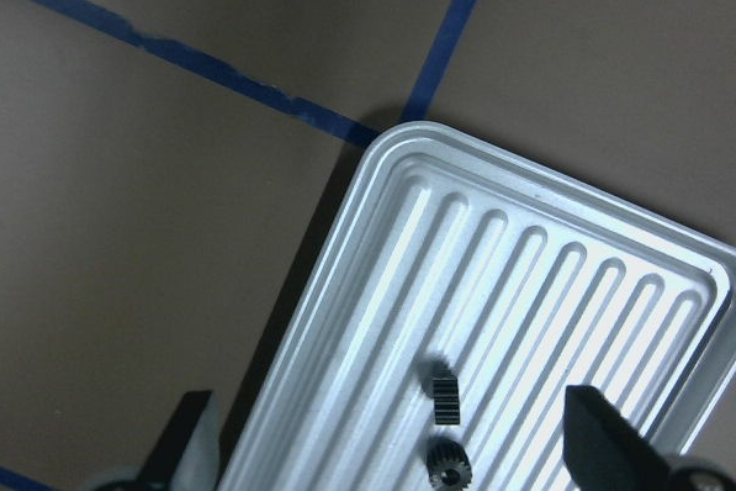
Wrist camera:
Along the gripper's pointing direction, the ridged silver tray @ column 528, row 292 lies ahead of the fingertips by 116mm.
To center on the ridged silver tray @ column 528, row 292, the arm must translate right.
